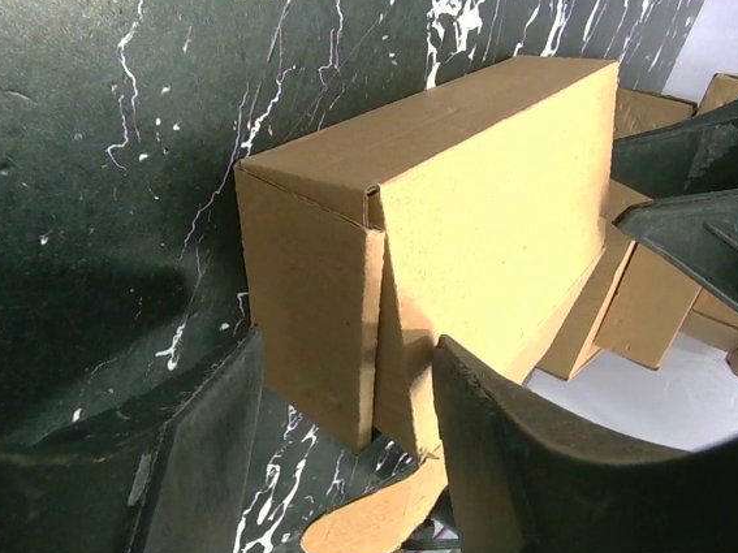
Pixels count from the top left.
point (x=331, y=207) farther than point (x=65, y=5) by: 1.1 inches
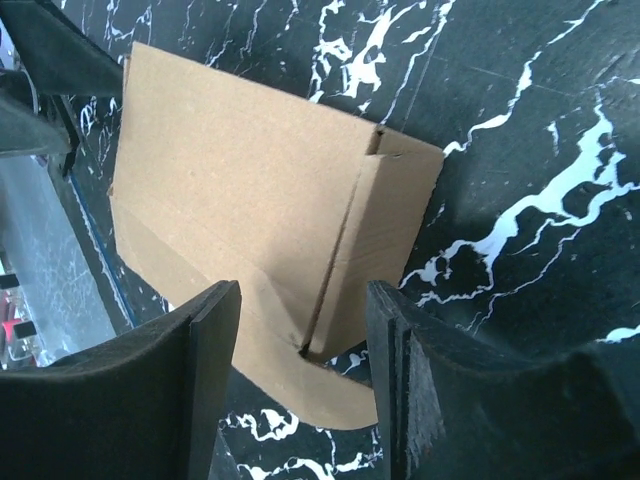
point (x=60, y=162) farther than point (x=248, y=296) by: 11.4 inches
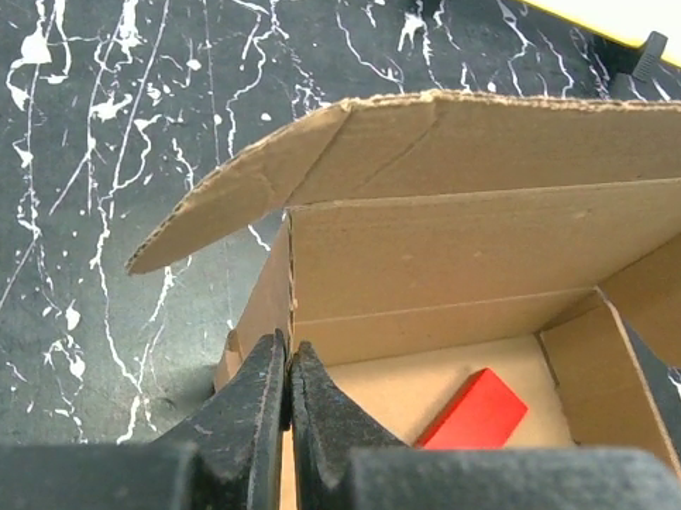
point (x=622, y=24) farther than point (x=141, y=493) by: 14.0 inches
